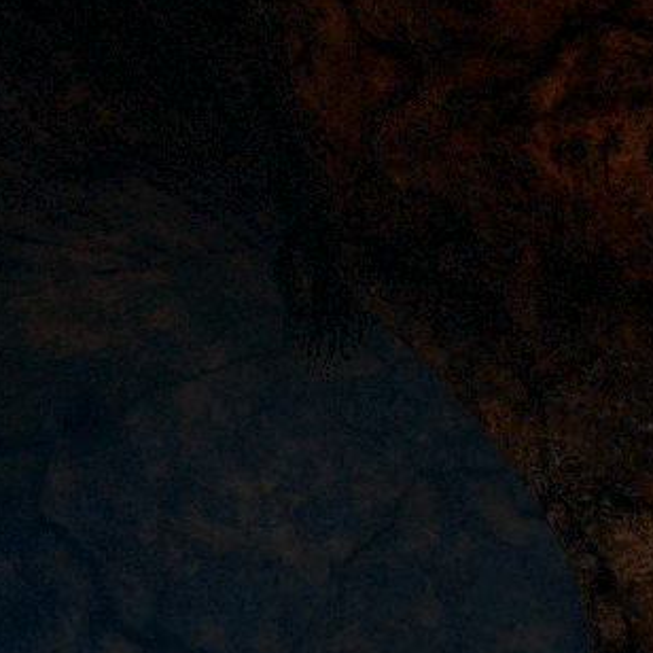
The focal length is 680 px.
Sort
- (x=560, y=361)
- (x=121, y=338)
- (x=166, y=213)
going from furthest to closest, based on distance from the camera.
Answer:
(x=121, y=338), (x=166, y=213), (x=560, y=361)

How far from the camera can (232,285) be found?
23.5ft

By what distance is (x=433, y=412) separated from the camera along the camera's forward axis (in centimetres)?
893

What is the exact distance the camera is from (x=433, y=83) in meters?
1.77

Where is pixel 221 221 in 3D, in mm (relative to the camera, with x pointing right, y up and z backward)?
(-874, 916, -5991)

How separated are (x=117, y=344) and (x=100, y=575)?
302 cm

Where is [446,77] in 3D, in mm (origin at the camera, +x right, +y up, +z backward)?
(310, 631, -1680)

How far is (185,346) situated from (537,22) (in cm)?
685

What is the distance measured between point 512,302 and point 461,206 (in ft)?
3.08

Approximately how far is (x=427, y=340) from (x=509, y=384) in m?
0.51

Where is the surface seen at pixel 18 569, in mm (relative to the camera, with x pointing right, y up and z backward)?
(-3489, -2786, -8284)

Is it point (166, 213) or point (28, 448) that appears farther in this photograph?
point (28, 448)

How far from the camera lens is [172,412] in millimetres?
8332

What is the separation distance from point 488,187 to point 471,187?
0.23ft

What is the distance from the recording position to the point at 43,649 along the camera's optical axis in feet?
27.0

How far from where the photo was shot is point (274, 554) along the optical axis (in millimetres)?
8564

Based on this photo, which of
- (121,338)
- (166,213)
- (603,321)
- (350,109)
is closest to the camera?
(350,109)

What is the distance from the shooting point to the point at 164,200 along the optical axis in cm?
553

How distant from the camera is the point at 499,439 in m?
3.53

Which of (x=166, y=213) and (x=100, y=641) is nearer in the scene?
(x=166, y=213)

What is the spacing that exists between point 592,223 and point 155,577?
796cm

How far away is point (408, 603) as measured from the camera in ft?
25.7
